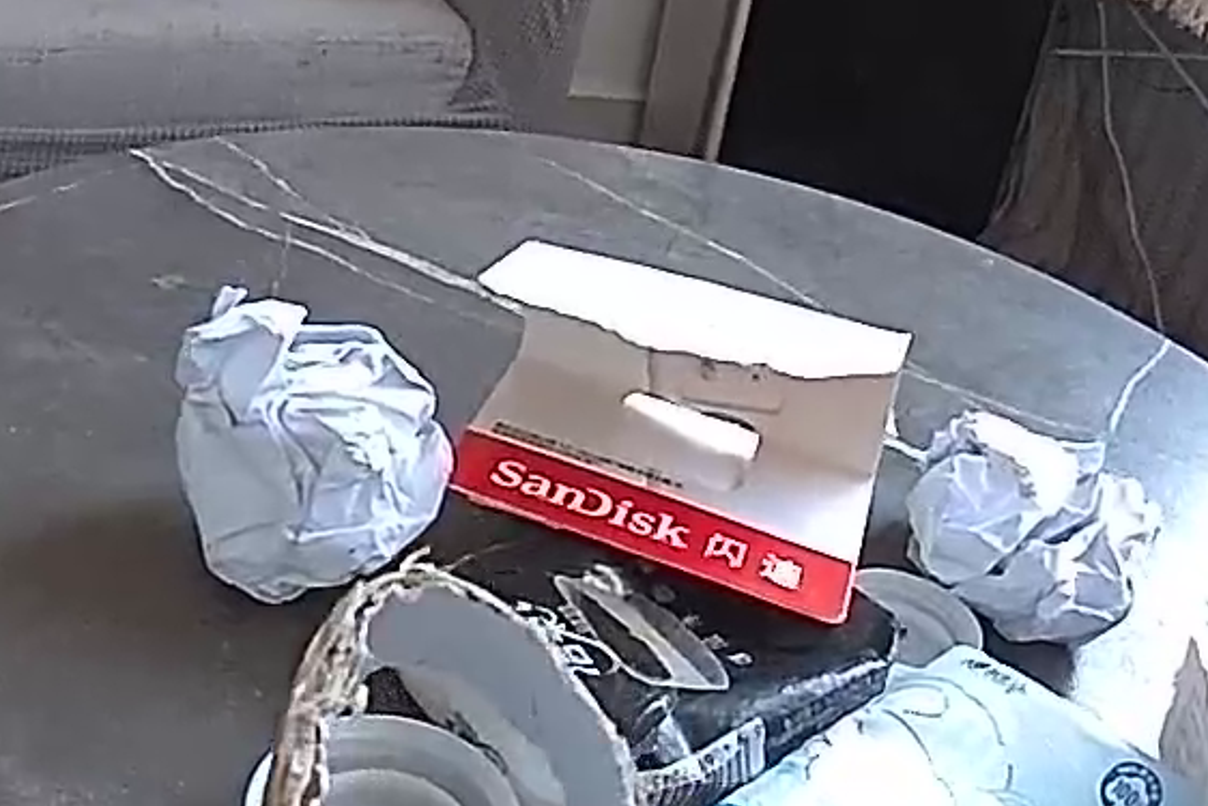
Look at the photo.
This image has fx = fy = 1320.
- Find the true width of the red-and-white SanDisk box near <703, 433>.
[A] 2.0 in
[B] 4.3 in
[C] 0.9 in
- [A]
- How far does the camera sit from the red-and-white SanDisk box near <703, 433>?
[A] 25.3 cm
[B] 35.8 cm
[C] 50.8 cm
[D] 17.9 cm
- [A]
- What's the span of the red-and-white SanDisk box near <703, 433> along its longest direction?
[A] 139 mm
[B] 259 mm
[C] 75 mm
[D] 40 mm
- [C]
